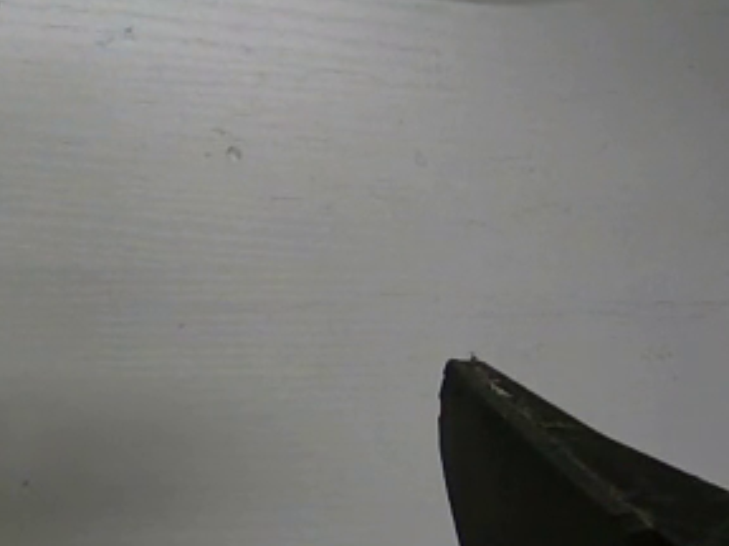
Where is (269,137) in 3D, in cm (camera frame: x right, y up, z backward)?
(-2.6, 3.7, -27.1)

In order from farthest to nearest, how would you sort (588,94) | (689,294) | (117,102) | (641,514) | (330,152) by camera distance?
(689,294)
(588,94)
(330,152)
(117,102)
(641,514)

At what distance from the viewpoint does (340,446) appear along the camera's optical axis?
295 millimetres

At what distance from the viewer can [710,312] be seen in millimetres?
325

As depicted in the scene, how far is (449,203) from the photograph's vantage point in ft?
0.955

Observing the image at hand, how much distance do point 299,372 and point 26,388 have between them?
0.254 ft

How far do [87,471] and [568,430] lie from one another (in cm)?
18.9

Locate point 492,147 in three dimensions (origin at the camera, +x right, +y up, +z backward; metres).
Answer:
(0.035, 0.036, -0.292)

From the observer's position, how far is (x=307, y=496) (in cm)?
29.5

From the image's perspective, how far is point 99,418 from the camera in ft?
0.888

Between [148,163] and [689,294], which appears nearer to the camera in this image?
[148,163]

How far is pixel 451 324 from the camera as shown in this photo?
299 millimetres

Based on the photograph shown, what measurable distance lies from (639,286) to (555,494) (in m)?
0.218

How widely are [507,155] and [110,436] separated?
13.8 cm

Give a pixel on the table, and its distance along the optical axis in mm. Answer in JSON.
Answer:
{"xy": [165, 163], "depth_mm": 263}

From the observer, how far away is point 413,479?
0.304 metres

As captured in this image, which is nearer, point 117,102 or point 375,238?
point 117,102

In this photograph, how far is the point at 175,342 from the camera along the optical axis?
27.3 centimetres
